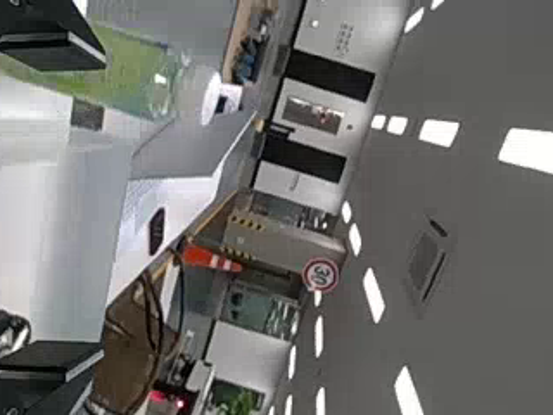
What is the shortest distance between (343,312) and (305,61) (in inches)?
265.68

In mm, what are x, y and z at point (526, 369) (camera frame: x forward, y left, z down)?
(2195, -1503, 974)

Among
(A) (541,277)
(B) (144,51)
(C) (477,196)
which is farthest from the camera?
(C) (477,196)

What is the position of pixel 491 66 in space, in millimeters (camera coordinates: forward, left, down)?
(3974, -2341, -1536)

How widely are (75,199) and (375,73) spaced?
10552mm

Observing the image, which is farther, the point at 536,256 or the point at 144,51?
the point at 536,256

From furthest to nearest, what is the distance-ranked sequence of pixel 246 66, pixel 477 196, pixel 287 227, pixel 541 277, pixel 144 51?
pixel 287 227 → pixel 246 66 → pixel 477 196 → pixel 541 277 → pixel 144 51

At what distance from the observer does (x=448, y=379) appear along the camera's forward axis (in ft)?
9.669

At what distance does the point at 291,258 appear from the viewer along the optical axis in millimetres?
8284

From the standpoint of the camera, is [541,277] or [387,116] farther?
[387,116]

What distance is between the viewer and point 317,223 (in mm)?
11202

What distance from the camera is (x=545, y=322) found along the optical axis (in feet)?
7.096

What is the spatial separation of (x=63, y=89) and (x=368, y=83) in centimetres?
1063.8

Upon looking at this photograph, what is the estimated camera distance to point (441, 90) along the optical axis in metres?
5.422

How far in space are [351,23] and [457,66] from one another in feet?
17.725

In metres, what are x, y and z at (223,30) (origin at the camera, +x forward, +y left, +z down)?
(3.831, 0.539, -1.822)

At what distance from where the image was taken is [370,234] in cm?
670.7

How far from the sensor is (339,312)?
23.381 ft

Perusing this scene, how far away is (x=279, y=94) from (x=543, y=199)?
869.6 cm

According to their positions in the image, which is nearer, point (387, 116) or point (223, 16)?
point (223, 16)

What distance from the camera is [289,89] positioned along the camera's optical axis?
33.943 ft

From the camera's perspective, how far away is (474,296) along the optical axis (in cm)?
293.9

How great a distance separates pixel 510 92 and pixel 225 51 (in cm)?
290.8
